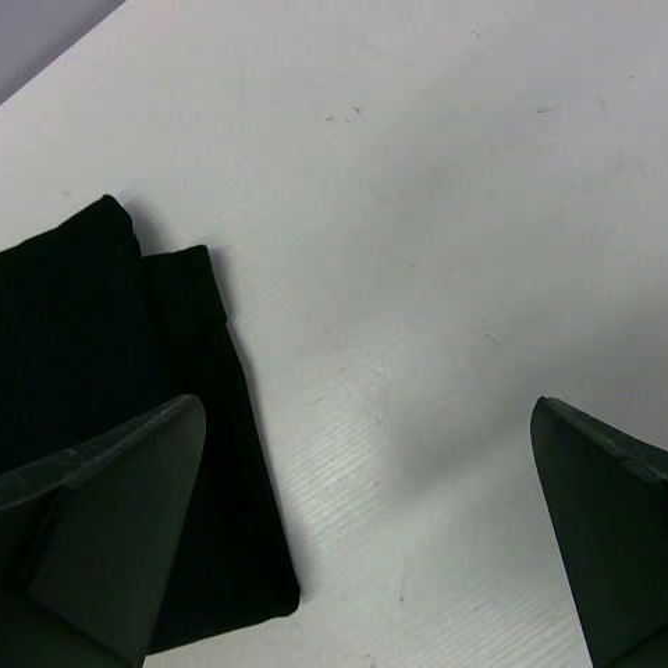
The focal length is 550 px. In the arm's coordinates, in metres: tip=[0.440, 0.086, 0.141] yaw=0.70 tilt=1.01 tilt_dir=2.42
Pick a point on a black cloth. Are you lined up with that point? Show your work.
Black cloth: pixel (59, 337)
Spot straight below the gripper: (425, 401)
Error right in the picture ≈ -0.215 m
Error up in the picture ≈ 0.038 m
Picture right, in the arm's axes = (cos(yaw), sin(yaw)) = (cos(0.70), sin(0.70)) = (0.765, 0.644)
Picture up, in the arm's axes = (-sin(yaw), cos(yaw)) = (-0.644, 0.765)
Move = error right × picture right + error up × picture up = -0.215 × (0.765, 0.644) + 0.038 × (-0.644, 0.765) = (-0.189, -0.109) m
Goal = tip + move = (0.440, 0.086) + (-0.189, -0.109) = (0.251, -0.023) m
Distance to move = √((-0.189)² + (-0.109)²) = 0.218 m
Lined up (within 0.02 m)? 0.218 ≥ 0.02, so no
